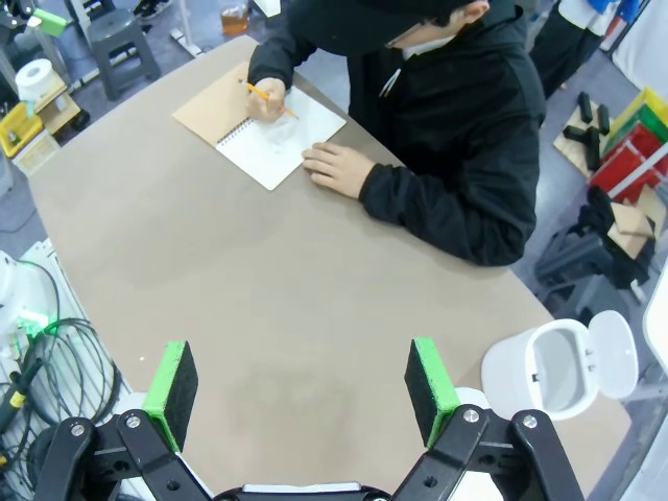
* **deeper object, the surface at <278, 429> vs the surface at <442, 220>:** surface at <442, 220>
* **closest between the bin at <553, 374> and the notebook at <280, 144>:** bin
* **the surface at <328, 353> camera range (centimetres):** 54.4
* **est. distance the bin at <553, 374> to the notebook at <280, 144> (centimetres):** 61.4
